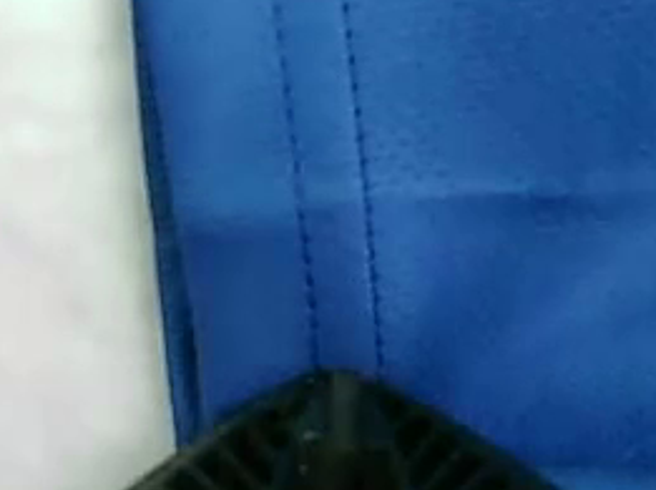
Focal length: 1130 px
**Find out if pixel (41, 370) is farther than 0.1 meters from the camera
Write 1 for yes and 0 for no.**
1

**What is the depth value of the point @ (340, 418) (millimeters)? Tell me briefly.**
The point @ (340, 418) sits 115 millimeters from the camera.

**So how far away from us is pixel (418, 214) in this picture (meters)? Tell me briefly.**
In camera coordinates, pixel (418, 214) has a depth of 0.119 meters.

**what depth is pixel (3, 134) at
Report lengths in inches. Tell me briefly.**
Pixel (3, 134) lies at roughly 5.0 inches from the camera.

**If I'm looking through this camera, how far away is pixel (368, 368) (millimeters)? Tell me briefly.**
From the lens, pixel (368, 368) is about 122 millimeters away.

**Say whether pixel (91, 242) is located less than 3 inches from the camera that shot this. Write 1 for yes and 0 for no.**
0

